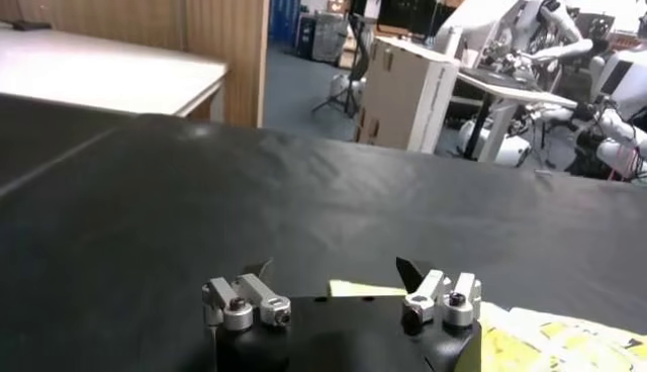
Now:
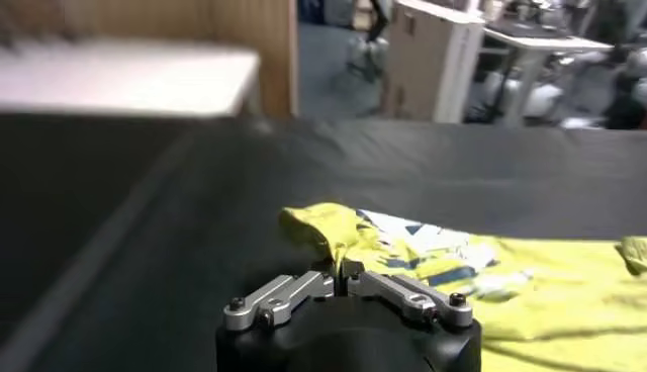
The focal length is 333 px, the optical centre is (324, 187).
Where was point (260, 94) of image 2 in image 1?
[224, 110]
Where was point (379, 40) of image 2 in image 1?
[361, 79]
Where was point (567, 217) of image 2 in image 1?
[542, 270]
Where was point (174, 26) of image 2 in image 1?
[143, 32]
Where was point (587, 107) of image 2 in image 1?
[554, 163]
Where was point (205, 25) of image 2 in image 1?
[177, 35]
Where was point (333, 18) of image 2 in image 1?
[319, 54]
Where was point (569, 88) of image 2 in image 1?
[537, 142]
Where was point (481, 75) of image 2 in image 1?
[457, 123]
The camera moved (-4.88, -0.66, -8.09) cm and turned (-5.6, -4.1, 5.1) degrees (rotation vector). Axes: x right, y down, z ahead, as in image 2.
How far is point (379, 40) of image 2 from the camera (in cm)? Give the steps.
Match in image 1: (361, 79)
Lens distortion: small
Corrected for the turn = (361, 79) rotated by (5.6, 4.1, -5.1) degrees = (375, 36)
Shift in x = 375 − 379 = -4 px, too small to triangulate
Depth by eye ≈ 379.0 cm
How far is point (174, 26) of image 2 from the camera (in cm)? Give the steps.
Match in image 1: (143, 32)
Lens distortion: small
Corrected for the turn = (143, 32) rotated by (5.6, 4.1, -5.1) degrees = (150, 14)
Shift in x = 150 − 174 = -24 px
Pixels from centre = 150 − 324 = -174 px
Depth = (focal length × move right − pixels from centre × move ahead) / shift = (333 × (-4.88) − (-174) × (-8.09)) / (-24) = (-1625.04 − 1407.66) / (-24) = -3032.7 / (-24) = 126.4 cm
